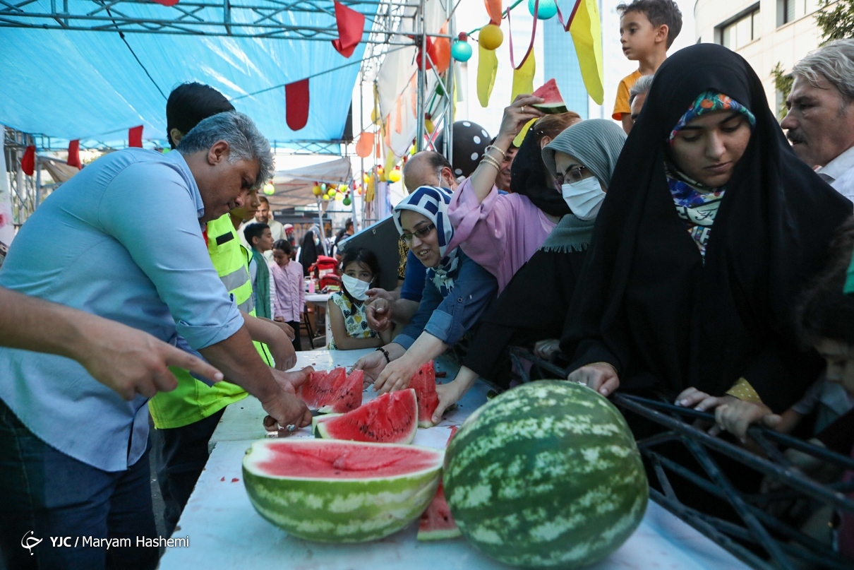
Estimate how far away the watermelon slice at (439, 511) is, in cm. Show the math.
Endpoints: (441, 481), (441, 539)
Physical size: about 14.2 cm
Apparent size = 539 - 481 = 58 px
Focal length: about 530 px
Depth = focal length * physical size / apparent size = 530 * 14.2 / 58 = 129.8 cm
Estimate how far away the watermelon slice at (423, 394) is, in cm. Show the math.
Endpoints: (421, 366), (428, 427)
Physical size: about 25.6 cm
Apparent size = sqrt((428 - 421)^2 + (427 - 366)^2) = 61 px
Depth = focal length * physical size / apparent size = 530 * 25.6 / 61 = 222.4 cm
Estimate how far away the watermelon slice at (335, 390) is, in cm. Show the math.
Endpoints: (298, 390), (363, 390)
Physical size: about 29.3 cm
Apparent size = 363 - 298 = 65 px
Depth = focal length * physical size / apparent size = 530 * 29.3 / 65 = 238.9 cm
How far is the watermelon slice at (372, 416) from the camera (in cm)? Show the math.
Endpoints: (317, 418), (417, 418)
Physical size: about 36.7 cm
Apparent size = 417 - 317 = 100 px
Depth = focal length * physical size / apparent size = 530 * 36.7 / 100 = 194.5 cm
